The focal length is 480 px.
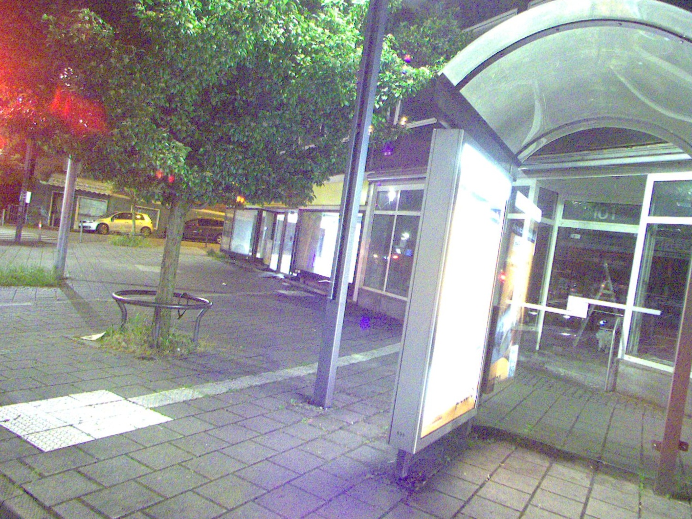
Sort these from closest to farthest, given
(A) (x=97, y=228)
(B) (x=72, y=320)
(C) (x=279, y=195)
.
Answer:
(C) (x=279, y=195) < (B) (x=72, y=320) < (A) (x=97, y=228)

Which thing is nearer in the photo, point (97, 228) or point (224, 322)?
point (224, 322)

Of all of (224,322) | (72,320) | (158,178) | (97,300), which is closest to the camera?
(158,178)

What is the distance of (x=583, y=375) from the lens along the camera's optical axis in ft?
23.1

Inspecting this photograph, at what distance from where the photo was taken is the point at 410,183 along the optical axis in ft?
36.6

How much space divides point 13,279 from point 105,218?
2062 centimetres

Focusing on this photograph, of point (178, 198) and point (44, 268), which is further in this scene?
point (44, 268)

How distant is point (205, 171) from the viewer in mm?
5651

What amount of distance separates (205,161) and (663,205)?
7219 mm

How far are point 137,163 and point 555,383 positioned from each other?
5.91 meters

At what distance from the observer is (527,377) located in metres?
6.81

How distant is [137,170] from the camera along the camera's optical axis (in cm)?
493

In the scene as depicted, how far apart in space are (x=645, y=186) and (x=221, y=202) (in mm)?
6515

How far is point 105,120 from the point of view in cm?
463

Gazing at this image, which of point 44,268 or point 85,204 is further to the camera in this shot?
point 85,204

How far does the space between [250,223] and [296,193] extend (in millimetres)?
15988

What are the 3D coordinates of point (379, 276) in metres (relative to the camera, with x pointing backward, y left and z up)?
(-12.63, -0.90, -0.43)

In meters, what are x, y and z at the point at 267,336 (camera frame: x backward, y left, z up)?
(-7.57, 1.21, -1.15)

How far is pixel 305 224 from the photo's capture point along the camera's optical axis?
15.9m

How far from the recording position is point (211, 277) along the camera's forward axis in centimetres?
1470

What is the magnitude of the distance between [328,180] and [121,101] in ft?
9.61

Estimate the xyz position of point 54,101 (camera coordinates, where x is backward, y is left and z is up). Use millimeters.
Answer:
(-4786, 2816, 1466)

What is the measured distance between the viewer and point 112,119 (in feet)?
15.2
